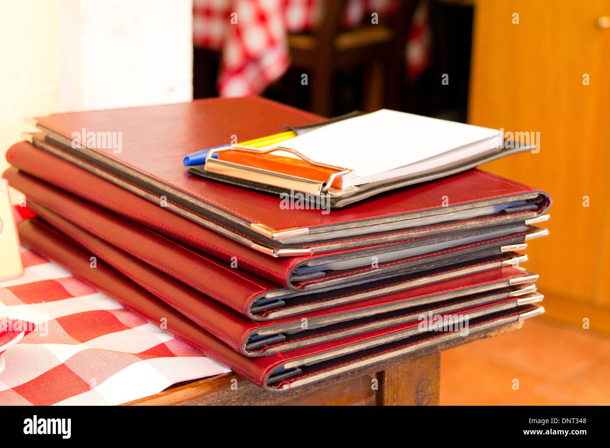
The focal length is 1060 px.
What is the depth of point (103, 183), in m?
0.682
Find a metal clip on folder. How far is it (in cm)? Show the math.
Pixel: (271, 175)
Edges: (205, 160), (346, 173)
Span in pixels = sqrt((346 - 205)**2 + (173 - 160)**2) = 142 px
Real span ~ 8.2 cm
Distance from the camera = focal length * real span / span in pixels = 1060 * 8.2 / 142 = 61.2 cm
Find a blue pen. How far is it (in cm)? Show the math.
Pixel: (201, 156)
Edges: (182, 164), (230, 145)
Span in pixels = sqrt((230 - 182)**2 + (164 - 145)**2) = 52 px
Real span ~ 3.2 cm
Distance from the camera = focal length * real span / span in pixels = 1060 * 3.2 / 52 = 65.2 cm
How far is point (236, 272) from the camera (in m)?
0.585
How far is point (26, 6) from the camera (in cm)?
89.5
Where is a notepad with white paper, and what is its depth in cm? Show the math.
Pixel: (356, 155)
Edges: (190, 170), (524, 146)
Span in pixels = sqrt((524 - 190)**2 + (170 - 146)**2) = 335 px
Real span ~ 20.3 cm
Distance from the camera = focal length * real span / span in pixels = 1060 * 20.3 / 335 = 64.2 cm
